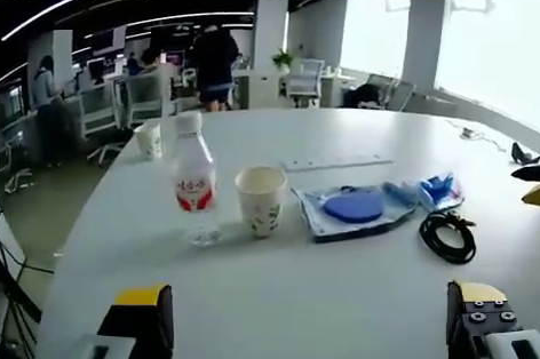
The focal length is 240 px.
(1) Should someone behind the camera, looking the same way, grab the blue disc with their left or right hand to avoid reaching across their body?
[A] right [B] left
Solution: [A] right
(2) Tallying items from right to left across the image, does the paper cup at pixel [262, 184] get tallied before the blue disc?
[A] yes [B] no
Solution: [B] no
